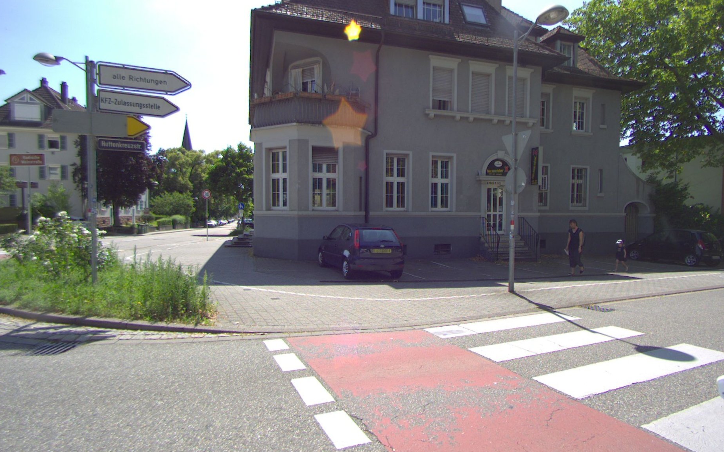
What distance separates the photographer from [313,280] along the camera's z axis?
30.6ft

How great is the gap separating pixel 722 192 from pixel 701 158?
403 centimetres

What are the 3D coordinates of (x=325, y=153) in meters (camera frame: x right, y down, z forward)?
(-1.34, -2.56, 14.10)

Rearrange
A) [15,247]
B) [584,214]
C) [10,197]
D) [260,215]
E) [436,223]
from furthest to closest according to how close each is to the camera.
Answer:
1. [10,197]
2. [584,214]
3. [436,223]
4. [260,215]
5. [15,247]

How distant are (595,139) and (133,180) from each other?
41.8m

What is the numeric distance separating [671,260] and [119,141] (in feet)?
69.8

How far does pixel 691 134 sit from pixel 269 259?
85.5 feet

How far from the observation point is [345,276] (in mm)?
10261

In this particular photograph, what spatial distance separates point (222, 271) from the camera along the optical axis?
33.6 ft

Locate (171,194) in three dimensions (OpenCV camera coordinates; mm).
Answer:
(-34292, -5501, 69581)

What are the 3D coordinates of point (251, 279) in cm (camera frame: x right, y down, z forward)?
(-261, 121, 912)

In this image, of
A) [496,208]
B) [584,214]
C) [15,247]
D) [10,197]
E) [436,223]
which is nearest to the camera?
[15,247]

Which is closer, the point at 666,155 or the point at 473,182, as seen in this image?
the point at 473,182

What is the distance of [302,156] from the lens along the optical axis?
13.6 meters

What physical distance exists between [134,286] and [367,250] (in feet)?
17.5

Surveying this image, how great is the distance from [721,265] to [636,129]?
9589 millimetres

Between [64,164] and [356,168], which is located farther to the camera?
[64,164]

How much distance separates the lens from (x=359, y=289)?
8.49m

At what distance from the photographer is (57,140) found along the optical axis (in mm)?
39669

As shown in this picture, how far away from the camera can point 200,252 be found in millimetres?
14681

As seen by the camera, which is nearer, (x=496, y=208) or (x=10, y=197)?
(x=496, y=208)

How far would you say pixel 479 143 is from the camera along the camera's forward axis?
1652 cm

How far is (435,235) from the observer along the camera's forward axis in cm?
1599
